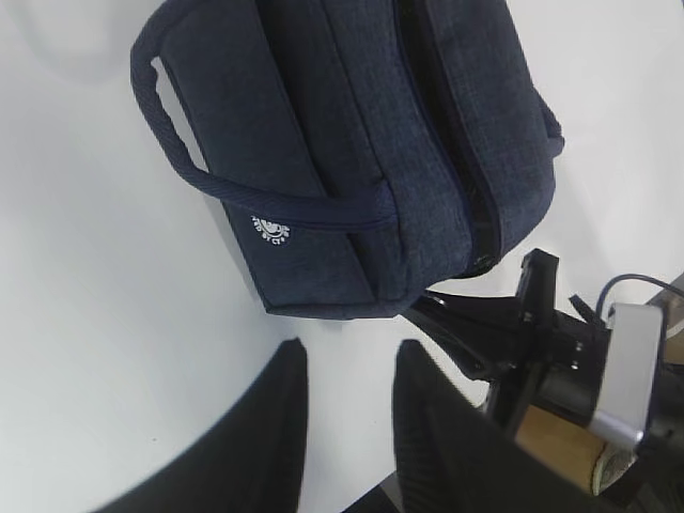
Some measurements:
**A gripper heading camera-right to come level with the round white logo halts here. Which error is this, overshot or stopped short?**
Overshot.

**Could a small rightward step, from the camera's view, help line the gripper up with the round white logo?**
No.

